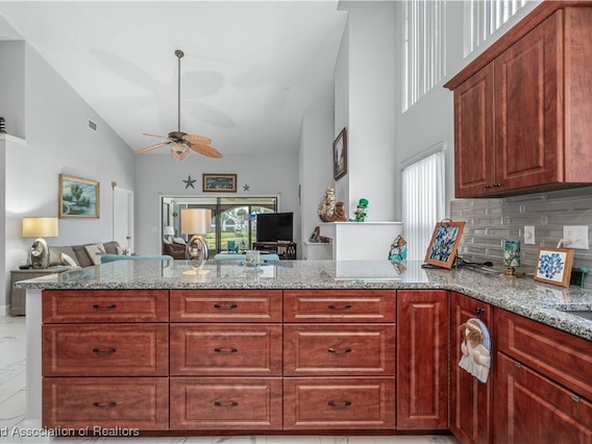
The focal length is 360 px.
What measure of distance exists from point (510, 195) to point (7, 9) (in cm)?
579

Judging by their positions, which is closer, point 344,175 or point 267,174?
point 344,175

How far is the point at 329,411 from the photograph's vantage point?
6.24 feet

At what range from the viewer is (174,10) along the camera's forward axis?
4.38 meters

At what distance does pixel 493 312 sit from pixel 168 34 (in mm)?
5002

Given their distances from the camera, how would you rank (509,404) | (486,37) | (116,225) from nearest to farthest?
1. (509,404)
2. (486,37)
3. (116,225)

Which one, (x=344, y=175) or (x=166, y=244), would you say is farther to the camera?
(x=166, y=244)

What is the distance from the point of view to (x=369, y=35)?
4.22 m

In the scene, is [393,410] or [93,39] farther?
[93,39]

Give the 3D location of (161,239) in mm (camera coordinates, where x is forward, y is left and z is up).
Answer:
(8802, 3329, -423)

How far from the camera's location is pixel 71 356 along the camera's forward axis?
1.85 m

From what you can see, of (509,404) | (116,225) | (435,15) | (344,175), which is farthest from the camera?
(116,225)

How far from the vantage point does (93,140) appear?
6.64 metres

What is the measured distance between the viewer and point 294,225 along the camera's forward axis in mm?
8496

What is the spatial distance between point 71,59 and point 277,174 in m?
4.79

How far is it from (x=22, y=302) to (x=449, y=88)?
531cm

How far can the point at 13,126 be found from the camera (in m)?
4.70

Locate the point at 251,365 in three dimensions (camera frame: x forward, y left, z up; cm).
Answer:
(188, 23, -75)

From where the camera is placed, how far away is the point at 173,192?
8743 mm

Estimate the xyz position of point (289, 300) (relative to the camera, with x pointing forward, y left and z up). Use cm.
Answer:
(188, 4, -41)

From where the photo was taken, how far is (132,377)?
1.86 m

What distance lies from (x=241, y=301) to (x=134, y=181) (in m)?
7.85

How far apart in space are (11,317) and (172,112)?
4205mm
